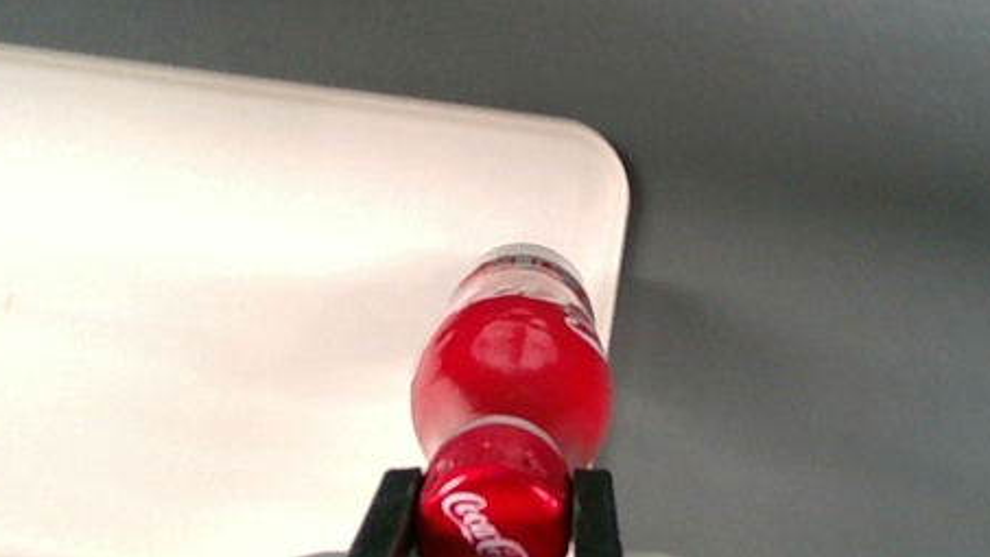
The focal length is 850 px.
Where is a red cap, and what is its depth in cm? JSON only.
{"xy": [497, 488], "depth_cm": 13.5}
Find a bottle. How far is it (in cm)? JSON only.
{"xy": [512, 385], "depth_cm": 17.8}
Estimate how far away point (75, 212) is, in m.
0.42
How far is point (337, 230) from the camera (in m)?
0.41
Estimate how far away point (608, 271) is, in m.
0.40
